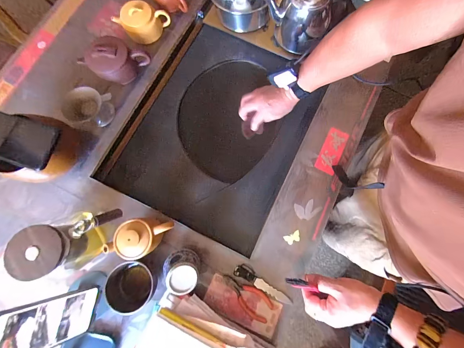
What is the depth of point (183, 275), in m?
0.431
